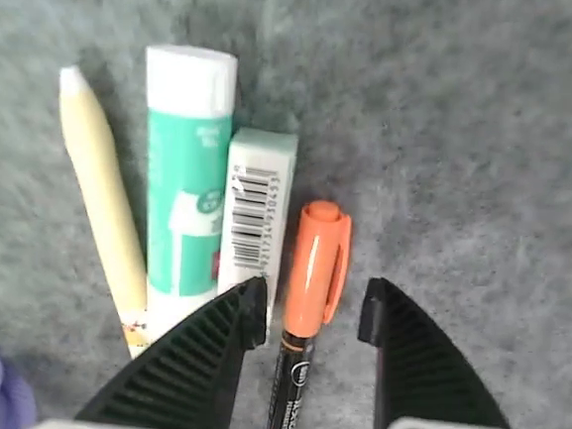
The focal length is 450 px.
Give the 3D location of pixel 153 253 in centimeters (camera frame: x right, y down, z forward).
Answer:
(-3.7, 1.1, 12.6)

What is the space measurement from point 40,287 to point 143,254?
0.036 metres

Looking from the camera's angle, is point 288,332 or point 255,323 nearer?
point 255,323

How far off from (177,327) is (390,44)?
0.085 metres

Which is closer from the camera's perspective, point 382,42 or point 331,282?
point 382,42

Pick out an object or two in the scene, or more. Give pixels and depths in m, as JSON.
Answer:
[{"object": "smooth orange marker", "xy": [315, 252], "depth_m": 0.124}]

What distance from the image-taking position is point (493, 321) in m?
0.141

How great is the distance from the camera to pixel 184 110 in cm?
10.7

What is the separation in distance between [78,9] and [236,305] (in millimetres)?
83

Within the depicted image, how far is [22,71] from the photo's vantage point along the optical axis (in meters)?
0.119

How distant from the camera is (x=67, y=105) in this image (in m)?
0.119

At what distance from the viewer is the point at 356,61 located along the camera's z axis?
11.3 cm

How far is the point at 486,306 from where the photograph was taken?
139 millimetres

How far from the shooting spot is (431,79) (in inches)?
4.46

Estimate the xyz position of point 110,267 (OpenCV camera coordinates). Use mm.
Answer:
(-53, 16, 137)

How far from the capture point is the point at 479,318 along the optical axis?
141mm

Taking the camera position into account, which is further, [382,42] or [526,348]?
[526,348]

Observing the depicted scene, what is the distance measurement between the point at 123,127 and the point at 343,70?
6.1 cm
